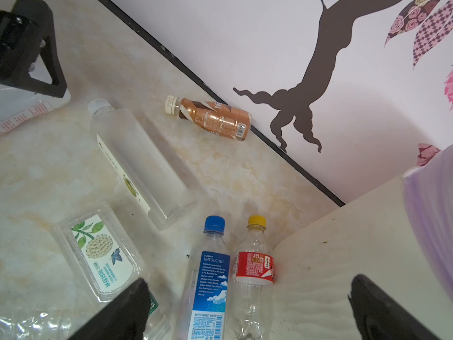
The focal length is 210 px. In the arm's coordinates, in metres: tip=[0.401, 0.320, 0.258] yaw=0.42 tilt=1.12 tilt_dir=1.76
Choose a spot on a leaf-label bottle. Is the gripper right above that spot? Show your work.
Leaf-label bottle: pixel (140, 162)
Spot straight below the gripper: (165, 309)
Offset right in the picture ~ -0.077 m
Offset up in the picture ~ 0.161 m
Picture right, in the arm's axes = (cos(yaw), sin(yaw)) = (cos(0.42), sin(0.42)) = (0.913, 0.408)
Picture up, in the arm's axes = (-sin(yaw), cos(yaw)) = (-0.408, 0.913)
Move = offset right * picture right + offset up * picture up = -0.077 * (0.913, 0.408) + 0.161 * (-0.408, 0.913) = (-0.136, 0.116) m
Target = tip + move = (0.401, 0.320) + (-0.136, 0.116) = (0.265, 0.436) m
Length of the move = sqrt((-0.136)**2 + 0.116**2) = 0.179 m
Lined up (within 0.02 m)? 0.179 >= 0.02, so no
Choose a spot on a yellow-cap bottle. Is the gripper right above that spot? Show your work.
Yellow-cap bottle: pixel (253, 275)
Spot straight below the gripper: (165, 309)
Offset right in the picture ~ 0.099 m
Offset up in the picture ~ 0.037 m
Picture right, in the arm's axes = (cos(yaw), sin(yaw)) = (cos(0.42), sin(0.42)) = (0.913, 0.408)
Picture up, in the arm's axes = (-sin(yaw), cos(yaw)) = (-0.408, 0.913)
Move = offset right * picture right + offset up * picture up = 0.099 * (0.913, 0.408) + 0.037 * (-0.408, 0.913) = (0.075, 0.074) m
Target = tip + move = (0.401, 0.320) + (0.075, 0.074) = (0.476, 0.394) m
Length of the move = sqrt(0.075**2 + 0.074**2) = 0.105 m
Lined up (within 0.02 m)? 0.105 >= 0.02, so no
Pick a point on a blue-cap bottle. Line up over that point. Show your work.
Blue-cap bottle: pixel (205, 291)
Spot straight below the gripper: (165, 309)
Offset right in the picture ~ 0.035 m
Offset up in the picture ~ 0.016 m
Picture right, in the arm's axes = (cos(yaw), sin(yaw)) = (cos(0.42), sin(0.42)) = (0.913, 0.408)
Picture up, in the arm's axes = (-sin(yaw), cos(yaw)) = (-0.408, 0.913)
Move = offset right * picture right + offset up * picture up = 0.035 * (0.913, 0.408) + 0.016 * (-0.408, 0.913) = (0.025, 0.029) m
Target = tip + move = (0.401, 0.320) + (0.025, 0.029) = (0.426, 0.349) m
Length of the move = sqrt(0.025**2 + 0.029**2) = 0.038 m
Lined up already (within 0.02 m)? 0.038 >= 0.02, so no
